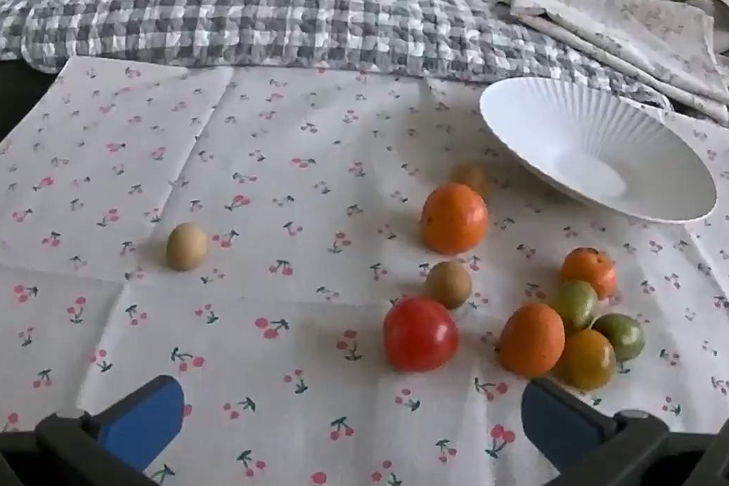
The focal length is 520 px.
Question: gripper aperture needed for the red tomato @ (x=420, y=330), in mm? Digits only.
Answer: 36

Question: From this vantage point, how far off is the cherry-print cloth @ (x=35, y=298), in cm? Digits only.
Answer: 26.3

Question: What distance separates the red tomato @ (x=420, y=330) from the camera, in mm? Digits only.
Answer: 238

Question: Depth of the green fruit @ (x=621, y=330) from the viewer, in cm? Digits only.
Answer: 25.4

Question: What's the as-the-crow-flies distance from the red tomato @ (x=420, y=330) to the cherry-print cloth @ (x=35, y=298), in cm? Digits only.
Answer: 21.7

